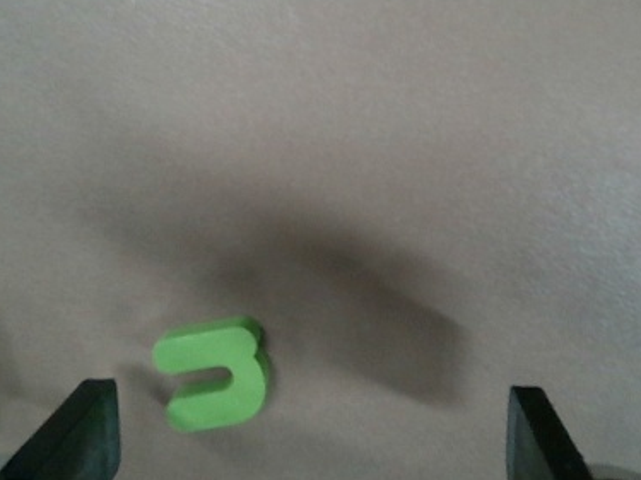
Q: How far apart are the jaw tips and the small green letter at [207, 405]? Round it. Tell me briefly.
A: Approximately 3 cm.
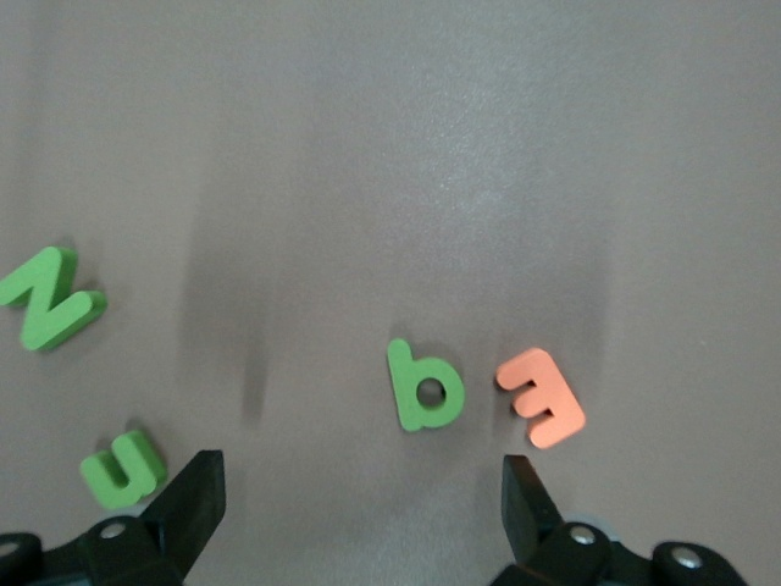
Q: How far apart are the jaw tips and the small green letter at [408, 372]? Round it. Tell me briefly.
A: Approximately 4 cm.
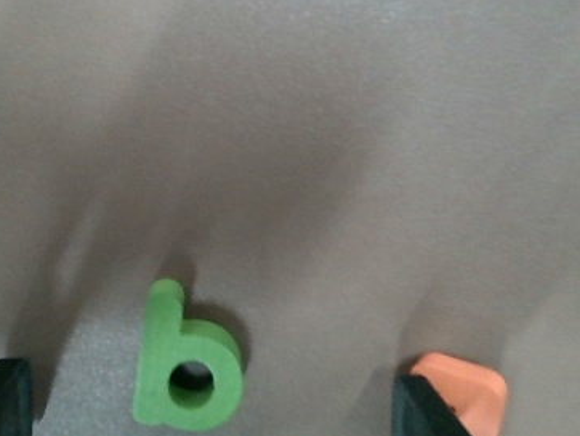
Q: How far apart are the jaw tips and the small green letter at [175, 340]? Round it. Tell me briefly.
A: Approximately 3 cm.
